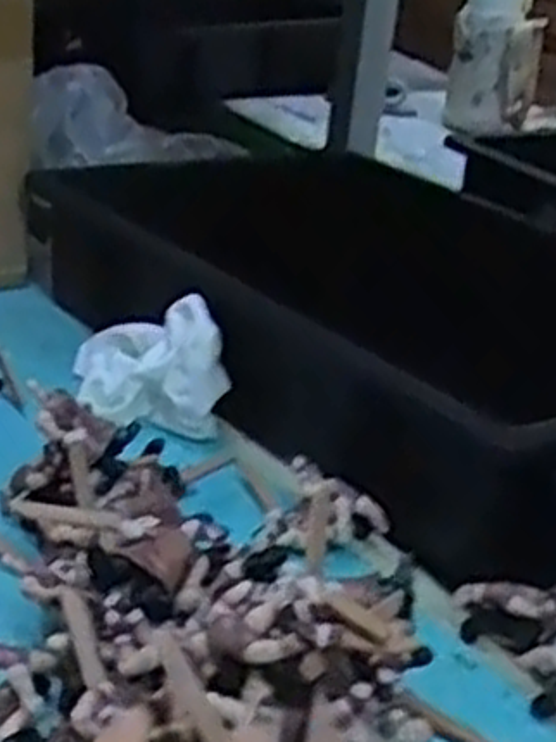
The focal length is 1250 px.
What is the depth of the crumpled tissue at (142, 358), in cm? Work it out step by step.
Endpoints: (72, 370), (226, 371)
Actual span: about 9.2 cm
Apparent span = sqrt((226 - 72)^2 + (371 - 370)^2) = 154 px
Depth = focal length * actual span / apparent span = 1250 * 9.2 / 154 = 74.7 cm
